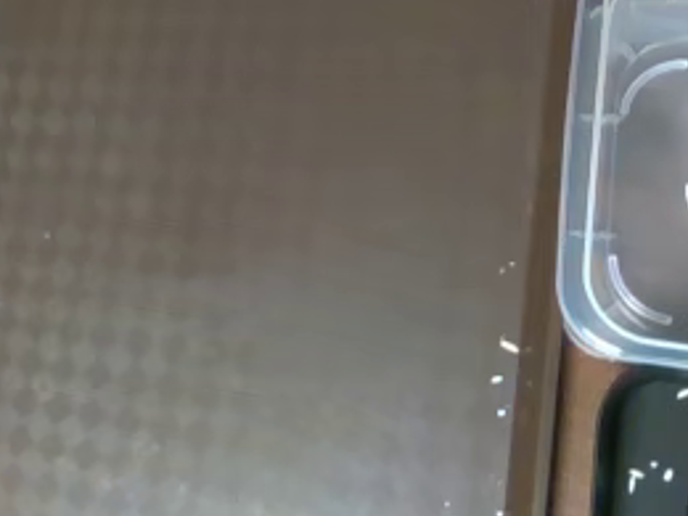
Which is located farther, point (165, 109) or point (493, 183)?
point (165, 109)

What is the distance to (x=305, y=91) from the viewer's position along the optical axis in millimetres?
371

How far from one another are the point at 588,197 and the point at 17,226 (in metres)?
0.256

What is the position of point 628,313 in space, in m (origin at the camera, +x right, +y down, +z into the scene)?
(0.104, 0.020, 0.332)

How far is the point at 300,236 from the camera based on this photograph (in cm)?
36.6

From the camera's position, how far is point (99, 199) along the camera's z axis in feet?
1.277

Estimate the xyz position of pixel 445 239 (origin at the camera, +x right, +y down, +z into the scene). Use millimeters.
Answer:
(40, -8, 353)

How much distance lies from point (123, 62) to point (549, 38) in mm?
191

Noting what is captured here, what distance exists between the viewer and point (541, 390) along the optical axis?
1.111 feet

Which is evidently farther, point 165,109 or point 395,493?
point 165,109

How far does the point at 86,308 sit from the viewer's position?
0.386 metres

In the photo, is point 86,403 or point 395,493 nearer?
point 395,493

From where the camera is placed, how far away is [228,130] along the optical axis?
0.378 m

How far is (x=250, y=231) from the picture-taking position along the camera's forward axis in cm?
37.2

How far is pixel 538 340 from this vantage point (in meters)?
0.341

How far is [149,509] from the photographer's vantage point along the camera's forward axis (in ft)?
1.216

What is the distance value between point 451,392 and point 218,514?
0.110 metres

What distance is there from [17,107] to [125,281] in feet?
0.347

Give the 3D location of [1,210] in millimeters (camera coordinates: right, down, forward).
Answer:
(-166, -23, 400)

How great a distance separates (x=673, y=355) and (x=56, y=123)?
283 millimetres

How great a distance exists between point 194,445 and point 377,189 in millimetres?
134
